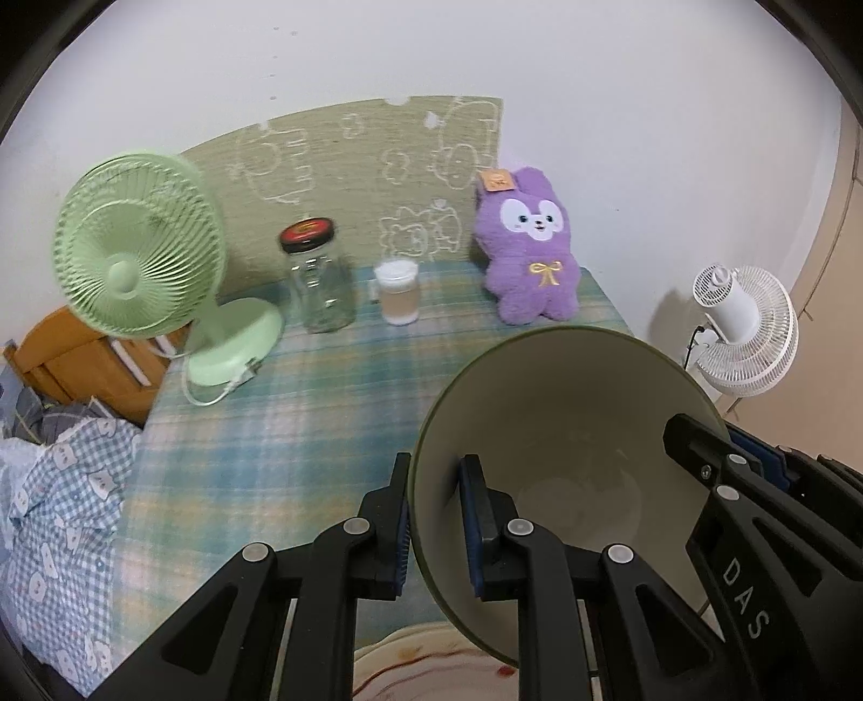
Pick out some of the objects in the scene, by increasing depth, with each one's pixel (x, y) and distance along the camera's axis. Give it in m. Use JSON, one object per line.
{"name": "blue checkered fabric", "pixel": [294, 453], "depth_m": 0.311}
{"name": "glass jar", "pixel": [321, 276], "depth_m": 0.351}
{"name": "purple plush toy", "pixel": [524, 231], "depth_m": 0.375}
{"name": "small plastic cup", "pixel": [397, 280], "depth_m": 0.380}

